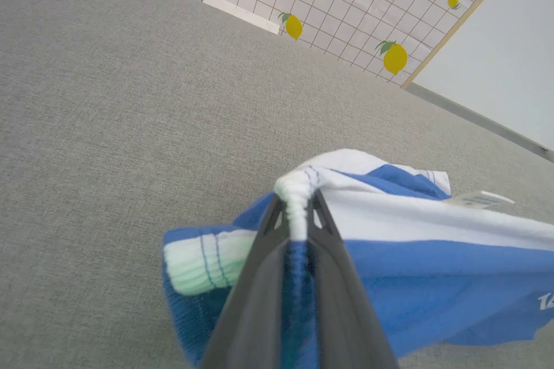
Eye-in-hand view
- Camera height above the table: 18.2 centimetres.
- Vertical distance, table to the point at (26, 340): 0.0 centimetres.
